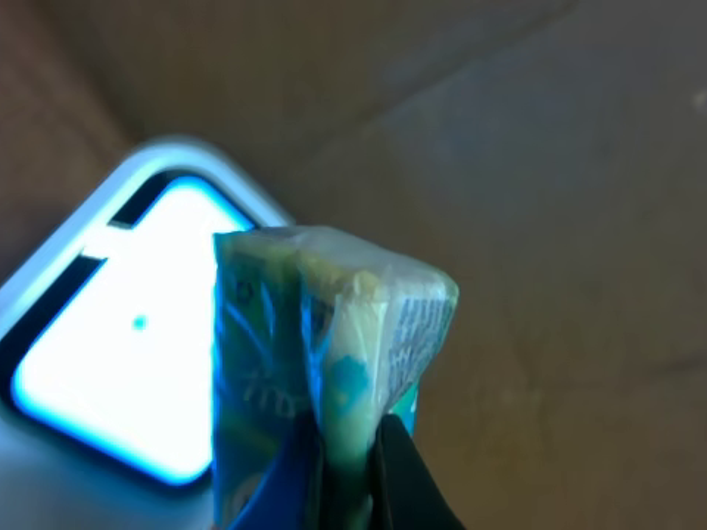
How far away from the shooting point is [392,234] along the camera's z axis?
216 millimetres

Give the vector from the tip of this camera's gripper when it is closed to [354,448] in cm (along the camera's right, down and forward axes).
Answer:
(-0.2, -0.5, -1.7)

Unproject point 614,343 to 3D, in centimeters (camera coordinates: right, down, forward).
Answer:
(10.7, 3.2, 19.2)

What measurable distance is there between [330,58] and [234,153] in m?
0.07

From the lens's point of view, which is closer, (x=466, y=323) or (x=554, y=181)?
(x=554, y=181)

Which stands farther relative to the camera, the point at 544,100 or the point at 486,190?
the point at 486,190

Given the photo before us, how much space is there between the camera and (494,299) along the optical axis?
0.21m

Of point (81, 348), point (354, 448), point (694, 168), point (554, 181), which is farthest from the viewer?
point (554, 181)

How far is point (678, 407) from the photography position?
0.19m

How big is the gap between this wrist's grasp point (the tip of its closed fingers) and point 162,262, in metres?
0.08

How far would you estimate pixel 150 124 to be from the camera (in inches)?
9.39

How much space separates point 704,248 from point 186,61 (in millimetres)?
225

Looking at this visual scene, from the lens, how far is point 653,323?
18.1 cm

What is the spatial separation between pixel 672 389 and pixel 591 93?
12.3cm

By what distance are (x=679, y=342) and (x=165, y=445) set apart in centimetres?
18.5

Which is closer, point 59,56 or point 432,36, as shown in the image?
point 432,36

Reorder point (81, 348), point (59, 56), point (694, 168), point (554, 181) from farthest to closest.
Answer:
point (59, 56)
point (554, 181)
point (694, 168)
point (81, 348)

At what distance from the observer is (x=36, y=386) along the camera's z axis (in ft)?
0.38

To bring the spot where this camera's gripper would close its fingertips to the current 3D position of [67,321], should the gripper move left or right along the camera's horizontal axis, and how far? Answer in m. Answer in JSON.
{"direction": "left", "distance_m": 0.073}

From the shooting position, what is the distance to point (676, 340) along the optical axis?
18.0cm

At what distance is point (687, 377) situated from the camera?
0.18 meters

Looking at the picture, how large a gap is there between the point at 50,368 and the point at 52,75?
154 mm

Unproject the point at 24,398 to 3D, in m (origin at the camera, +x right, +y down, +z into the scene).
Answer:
(-0.077, 0.031, 0.113)

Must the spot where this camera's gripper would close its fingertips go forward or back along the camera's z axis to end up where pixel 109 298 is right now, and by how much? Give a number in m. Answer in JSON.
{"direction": "forward", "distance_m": 0.033}

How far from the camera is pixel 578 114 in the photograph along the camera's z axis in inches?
6.36

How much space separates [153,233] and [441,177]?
11.2cm

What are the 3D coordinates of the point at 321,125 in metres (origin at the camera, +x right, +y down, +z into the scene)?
(-0.014, -0.060, 0.207)
